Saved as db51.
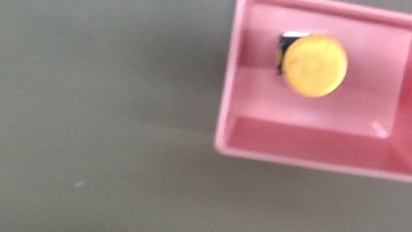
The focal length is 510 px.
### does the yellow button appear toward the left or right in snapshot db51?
right

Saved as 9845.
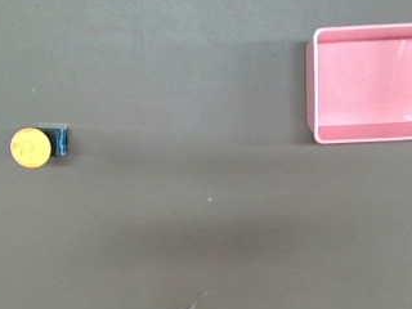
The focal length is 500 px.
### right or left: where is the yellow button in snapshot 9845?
left

